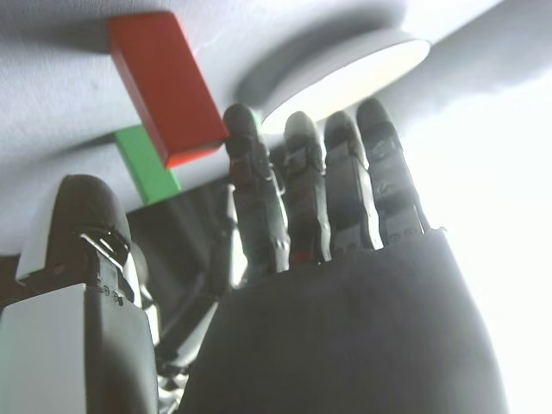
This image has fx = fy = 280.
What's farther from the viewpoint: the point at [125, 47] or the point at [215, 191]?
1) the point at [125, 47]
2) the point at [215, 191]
2)
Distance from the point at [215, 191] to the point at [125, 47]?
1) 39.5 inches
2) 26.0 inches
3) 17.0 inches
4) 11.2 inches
2)
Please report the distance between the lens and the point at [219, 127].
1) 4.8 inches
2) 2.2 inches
1)
